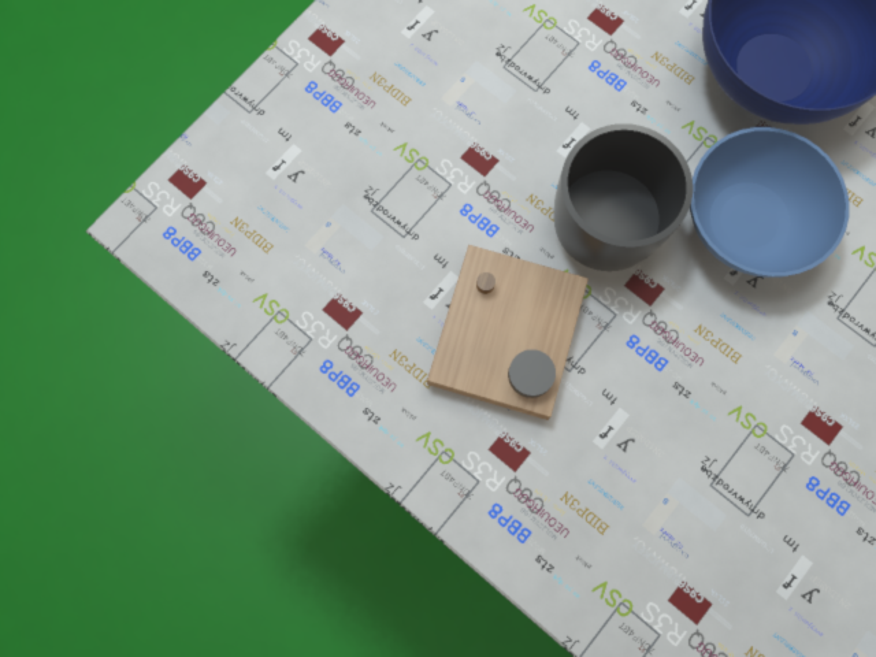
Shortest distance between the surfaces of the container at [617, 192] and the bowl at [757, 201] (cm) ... 0.6
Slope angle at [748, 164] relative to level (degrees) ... 50
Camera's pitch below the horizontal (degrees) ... 77
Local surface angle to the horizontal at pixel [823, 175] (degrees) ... 72
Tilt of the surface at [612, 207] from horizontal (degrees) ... 0
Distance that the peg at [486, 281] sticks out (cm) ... 1.1
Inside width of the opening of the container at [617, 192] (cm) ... 8.9
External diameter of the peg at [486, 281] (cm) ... 1.5
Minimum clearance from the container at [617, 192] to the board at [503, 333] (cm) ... 1.3
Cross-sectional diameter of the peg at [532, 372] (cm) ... 3.6
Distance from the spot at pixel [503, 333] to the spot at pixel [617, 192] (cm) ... 15.8
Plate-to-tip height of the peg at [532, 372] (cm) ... 1.3
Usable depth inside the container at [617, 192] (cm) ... 6.8
